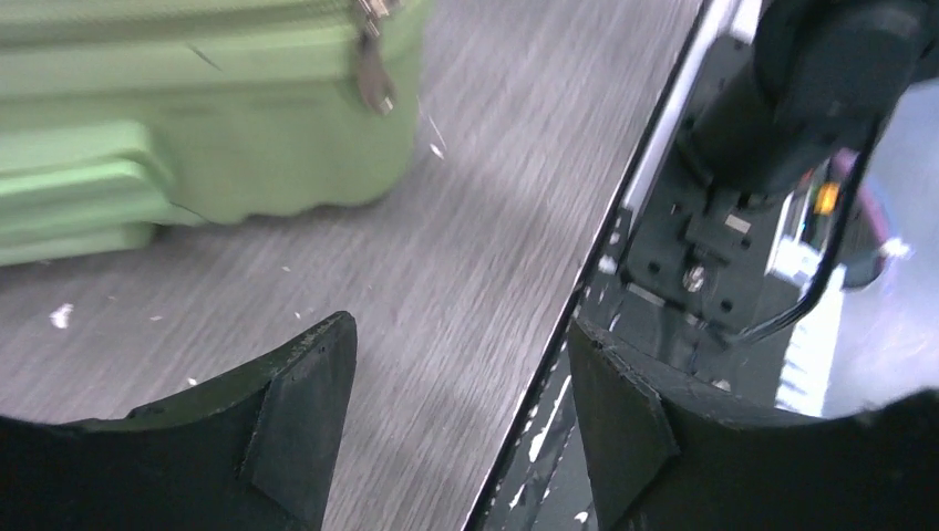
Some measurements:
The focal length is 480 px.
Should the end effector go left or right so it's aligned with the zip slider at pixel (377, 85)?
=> Left.
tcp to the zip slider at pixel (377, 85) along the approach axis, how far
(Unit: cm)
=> Around 5 cm forward.
